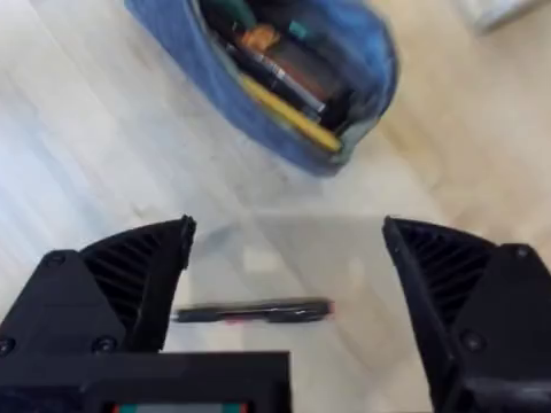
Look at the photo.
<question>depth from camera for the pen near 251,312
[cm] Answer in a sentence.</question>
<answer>It's roughly 35.4 cm from the lens.</answer>
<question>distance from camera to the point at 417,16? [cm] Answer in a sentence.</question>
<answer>I'd estimate 36.7 cm.</answer>
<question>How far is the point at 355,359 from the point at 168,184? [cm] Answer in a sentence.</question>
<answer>I get 22.0 cm.</answer>
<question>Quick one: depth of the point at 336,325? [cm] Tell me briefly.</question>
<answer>About 36.2 cm.</answer>
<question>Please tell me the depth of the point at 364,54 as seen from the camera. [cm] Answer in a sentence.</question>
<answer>I'd estimate 30.7 cm.</answer>
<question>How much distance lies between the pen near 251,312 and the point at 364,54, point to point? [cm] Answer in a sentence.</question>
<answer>It comes to 22.4 cm.</answer>
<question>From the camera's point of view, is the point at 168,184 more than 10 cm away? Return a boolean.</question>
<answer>True</answer>
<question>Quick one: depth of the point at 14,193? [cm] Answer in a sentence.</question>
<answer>The camera is 35.1 cm from the point at 14,193.</answer>
